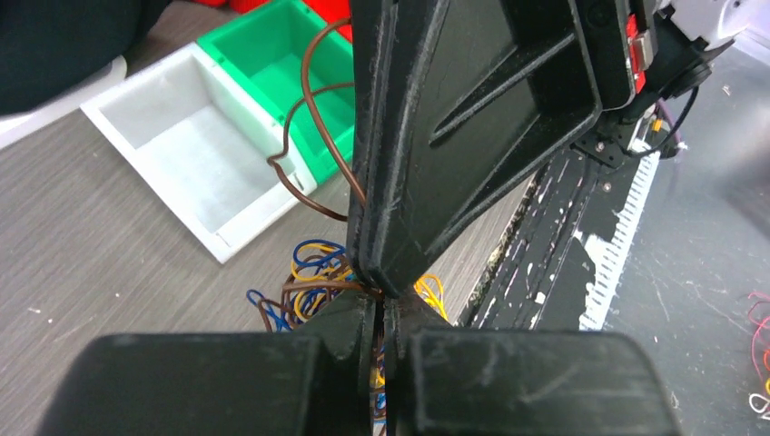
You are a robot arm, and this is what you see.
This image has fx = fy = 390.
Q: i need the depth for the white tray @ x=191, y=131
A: About 17.0 inches.
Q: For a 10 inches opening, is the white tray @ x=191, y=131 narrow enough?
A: yes
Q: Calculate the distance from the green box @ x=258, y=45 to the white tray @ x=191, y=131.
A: Roughly 4.8 inches.
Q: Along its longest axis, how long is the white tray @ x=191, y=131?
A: 7.3 inches end to end.
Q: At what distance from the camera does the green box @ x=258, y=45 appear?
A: Around 17.3 inches.
